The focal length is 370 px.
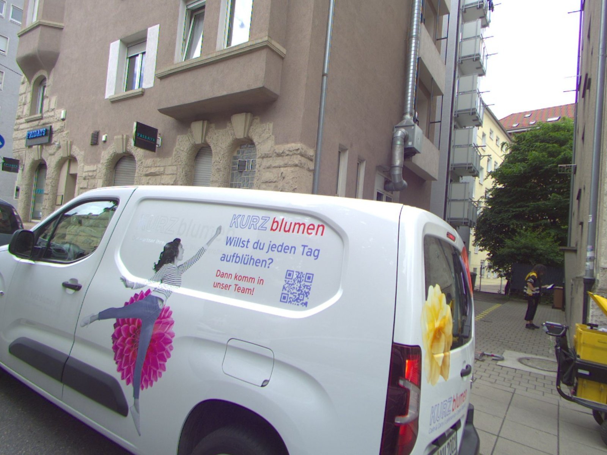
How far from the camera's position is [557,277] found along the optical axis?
666 inches

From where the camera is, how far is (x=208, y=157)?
9.78m

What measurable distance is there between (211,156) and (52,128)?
27.5 ft

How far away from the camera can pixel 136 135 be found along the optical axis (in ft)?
32.7

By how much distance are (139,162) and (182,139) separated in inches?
74.4

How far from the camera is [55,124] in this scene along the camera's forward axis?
1416 cm

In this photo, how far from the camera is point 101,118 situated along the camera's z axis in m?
12.4

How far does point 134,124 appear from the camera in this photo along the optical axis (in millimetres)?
10044

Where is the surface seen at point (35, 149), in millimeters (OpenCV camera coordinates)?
(-10000, -2792, 14657)

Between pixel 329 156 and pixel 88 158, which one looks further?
pixel 88 158

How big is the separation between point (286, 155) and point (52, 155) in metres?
10.9

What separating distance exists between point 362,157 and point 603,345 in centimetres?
712

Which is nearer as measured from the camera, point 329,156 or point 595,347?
point 595,347

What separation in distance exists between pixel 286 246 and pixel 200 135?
8291 mm

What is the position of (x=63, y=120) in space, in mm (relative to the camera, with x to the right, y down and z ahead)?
(-8528, -3646, 13908)

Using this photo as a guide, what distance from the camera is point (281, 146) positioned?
26.0 feet

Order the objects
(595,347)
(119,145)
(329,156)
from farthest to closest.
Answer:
(119,145) > (329,156) > (595,347)

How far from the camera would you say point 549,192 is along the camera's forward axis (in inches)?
800

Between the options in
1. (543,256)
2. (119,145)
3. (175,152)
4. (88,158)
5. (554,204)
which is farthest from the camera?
(554,204)

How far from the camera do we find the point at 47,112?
48.3ft

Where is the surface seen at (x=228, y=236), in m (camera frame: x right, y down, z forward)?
(-0.41, 0.05, 2.09)

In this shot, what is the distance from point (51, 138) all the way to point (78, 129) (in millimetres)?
1872

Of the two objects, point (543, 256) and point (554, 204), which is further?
point (554, 204)
